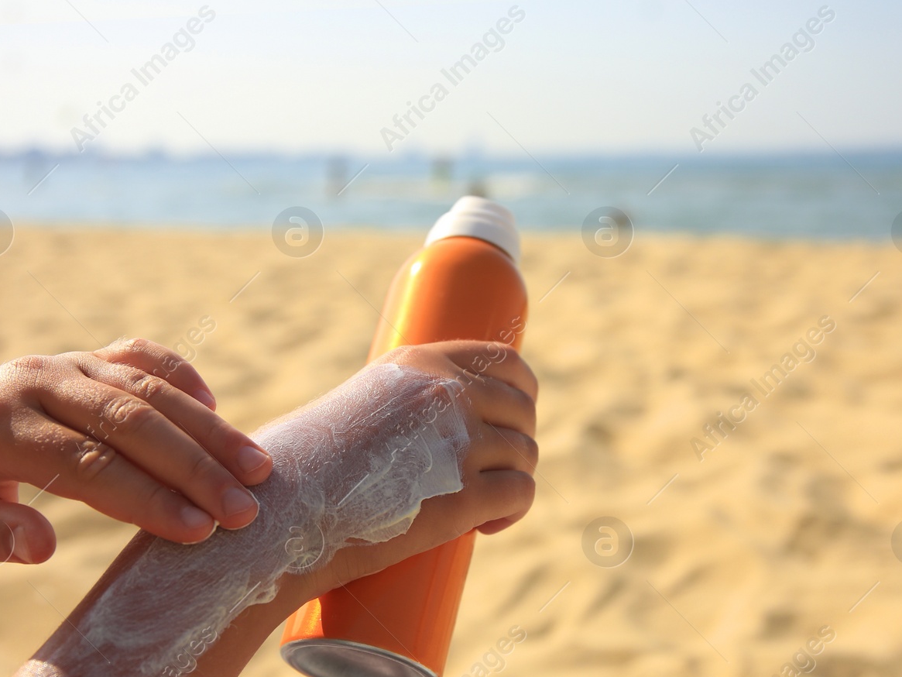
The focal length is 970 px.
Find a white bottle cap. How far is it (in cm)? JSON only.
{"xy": [479, 224], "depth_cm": 38.0}
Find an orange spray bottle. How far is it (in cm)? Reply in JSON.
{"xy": [430, 582], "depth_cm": 32.7}
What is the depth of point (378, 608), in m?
0.315
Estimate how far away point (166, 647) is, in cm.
26.5
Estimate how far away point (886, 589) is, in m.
0.526
